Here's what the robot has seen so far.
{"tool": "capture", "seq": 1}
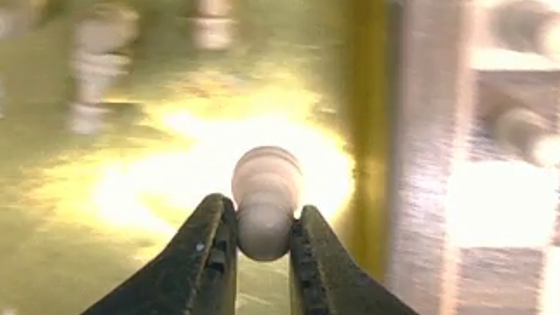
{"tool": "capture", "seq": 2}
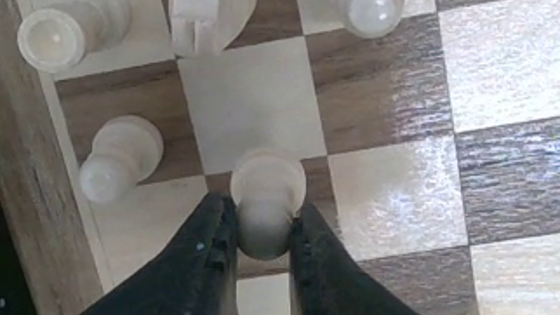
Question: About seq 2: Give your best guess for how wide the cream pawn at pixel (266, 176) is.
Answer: 1.3 centimetres

